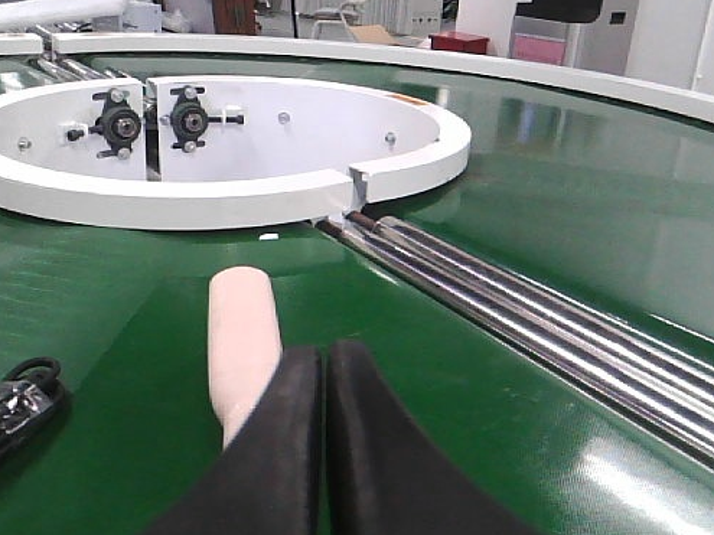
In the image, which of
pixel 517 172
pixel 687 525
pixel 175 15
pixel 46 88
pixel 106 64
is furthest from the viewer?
pixel 175 15

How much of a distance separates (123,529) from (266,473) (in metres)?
0.276

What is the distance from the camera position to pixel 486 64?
1525 millimetres

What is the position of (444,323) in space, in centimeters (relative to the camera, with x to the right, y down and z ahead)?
(6.3, 4.0, 52.0)

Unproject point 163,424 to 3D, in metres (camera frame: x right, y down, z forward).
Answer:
(-0.105, 0.086, 0.392)

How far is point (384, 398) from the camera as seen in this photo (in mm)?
103

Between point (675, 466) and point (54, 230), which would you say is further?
point (54, 230)

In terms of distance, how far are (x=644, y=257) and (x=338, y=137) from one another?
22.48 inches

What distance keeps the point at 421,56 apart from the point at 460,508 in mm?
1598

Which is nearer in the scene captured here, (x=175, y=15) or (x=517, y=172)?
(x=517, y=172)

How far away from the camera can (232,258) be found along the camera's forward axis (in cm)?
58.9

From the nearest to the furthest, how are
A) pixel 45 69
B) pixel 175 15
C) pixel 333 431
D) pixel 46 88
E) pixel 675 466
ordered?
pixel 333 431 → pixel 675 466 → pixel 46 88 → pixel 45 69 → pixel 175 15

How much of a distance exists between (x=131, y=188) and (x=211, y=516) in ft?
1.918

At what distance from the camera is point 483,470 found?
14.97 inches

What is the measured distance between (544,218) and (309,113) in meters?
0.513

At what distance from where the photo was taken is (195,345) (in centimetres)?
46.6

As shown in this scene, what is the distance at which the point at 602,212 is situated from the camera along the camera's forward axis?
76.6 cm

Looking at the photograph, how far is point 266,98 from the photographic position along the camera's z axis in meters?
1.133

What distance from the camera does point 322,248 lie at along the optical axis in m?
0.627

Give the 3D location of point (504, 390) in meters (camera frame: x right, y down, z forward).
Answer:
(0.090, 0.074, 0.448)

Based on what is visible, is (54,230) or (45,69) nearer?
(54,230)

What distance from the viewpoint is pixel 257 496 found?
0.078 meters

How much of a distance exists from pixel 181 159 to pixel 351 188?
1.738ft
